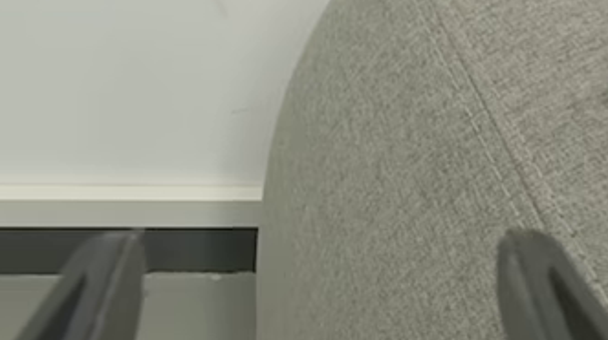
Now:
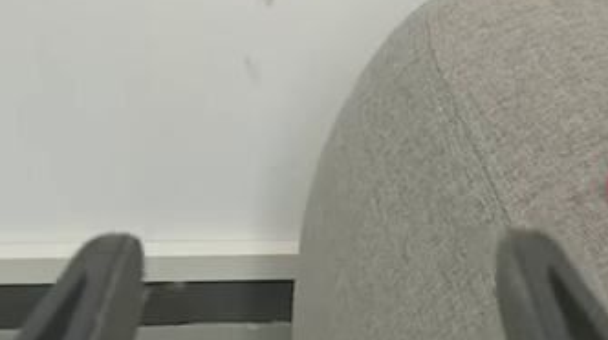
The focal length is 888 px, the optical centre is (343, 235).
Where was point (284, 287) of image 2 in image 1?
[248, 235]
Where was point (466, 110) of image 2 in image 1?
[450, 16]
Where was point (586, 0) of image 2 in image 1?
out of view
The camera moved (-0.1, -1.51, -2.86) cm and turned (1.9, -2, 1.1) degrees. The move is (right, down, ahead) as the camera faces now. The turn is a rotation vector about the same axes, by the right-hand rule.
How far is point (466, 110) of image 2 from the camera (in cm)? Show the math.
Match in image 1: (450, 16)
Lens distortion: small
Corrected for the turn = (450, 16) rotated by (-1.9, 2, -1.1) degrees = (477, 44)
Parallax in y = 44 − 110 = -66 px
Pixels from centre = 44 − 235 = -191 px
Depth = (focal length × move down − pixels from centre × move ahead) / parallax = (888 × (-1.51) − (-191) × (-2.86)) / (-66) = (-1340.88 − 546.26) / (-66) = -1887.14 / (-66) = 28.6 cm
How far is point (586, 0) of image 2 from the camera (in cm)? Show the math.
Match in image 1: out of view, so can't triangulate
Depth ≈ 31.3 cm
